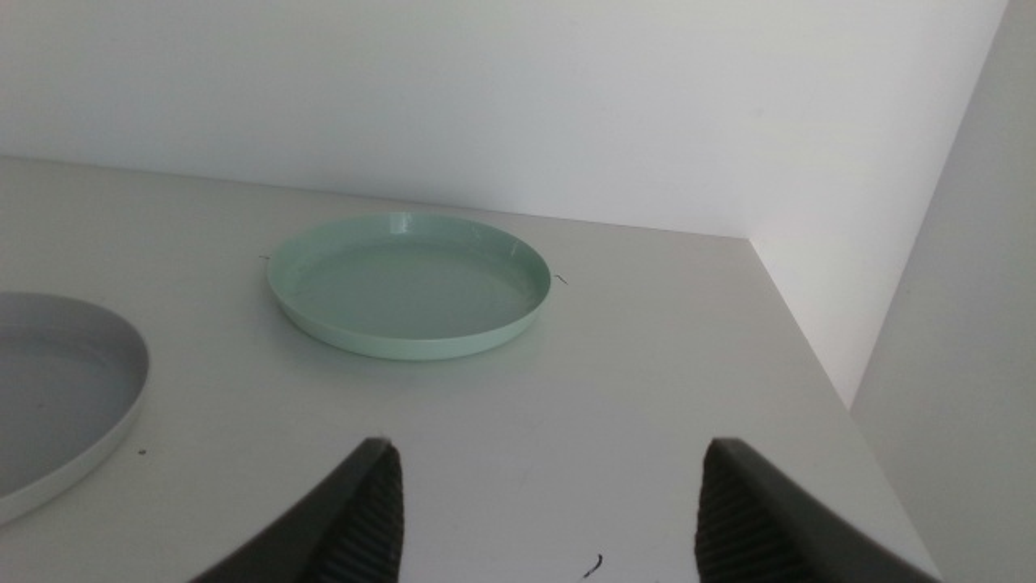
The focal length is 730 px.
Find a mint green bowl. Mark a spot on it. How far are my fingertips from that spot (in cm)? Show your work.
Where the fingertips would meet: pixel (558, 485), depth ≈ 11.9 cm
Mint green bowl: pixel (410, 287), depth ≈ 49.7 cm
Forward = object depth - fingertip depth = 49.7 - 11.9 = 37.8 cm
Right of the fingertips ≈ -8.0 cm
Down from the fingertips ≈ -3.3 cm
Distance = √(forward² + right² + down²) = √(37.8² + (-8.0)² + (-3.3)²) = 38.8 cm
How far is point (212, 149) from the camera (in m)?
0.633
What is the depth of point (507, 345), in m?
0.450
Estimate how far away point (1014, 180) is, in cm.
52.9
